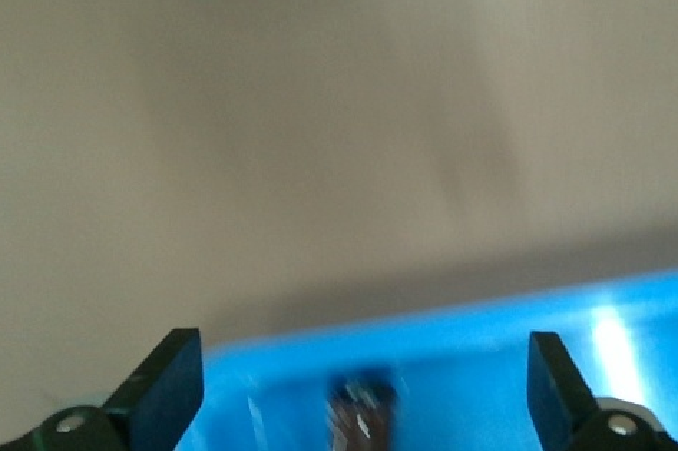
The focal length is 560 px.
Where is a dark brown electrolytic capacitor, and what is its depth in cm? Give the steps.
Location: (361, 407)
Edges: (331, 435), (390, 435)
Apparent size = 390 - 331 = 59 px
Physical size: about 2.4 cm
Depth = focal length * physical size / apparent size = 560 * 2.4 / 59 = 22.8 cm
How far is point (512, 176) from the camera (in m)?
0.240
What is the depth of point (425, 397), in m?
0.242
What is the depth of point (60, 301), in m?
0.272
